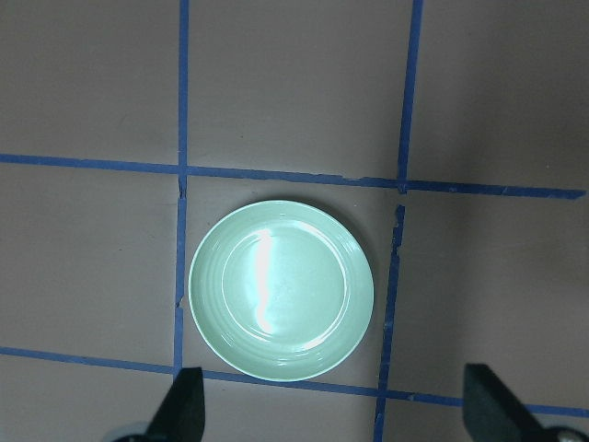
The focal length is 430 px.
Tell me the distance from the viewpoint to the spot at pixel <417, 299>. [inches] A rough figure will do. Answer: about 19 in
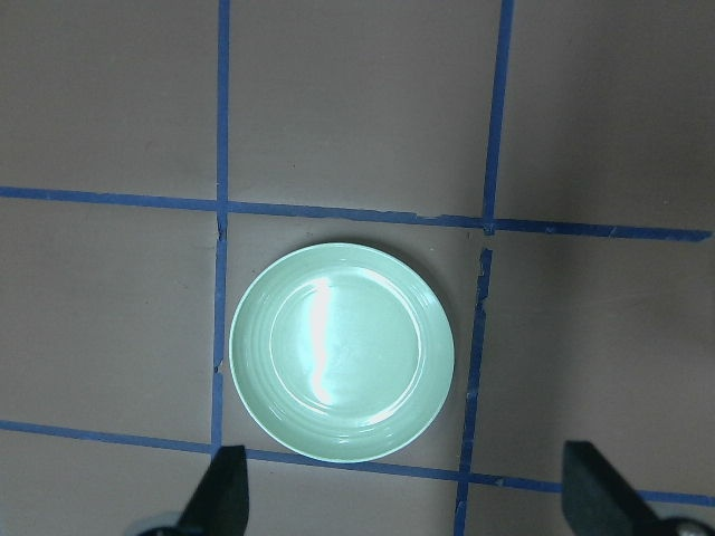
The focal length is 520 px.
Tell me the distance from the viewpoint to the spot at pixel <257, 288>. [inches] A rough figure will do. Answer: about 19 in
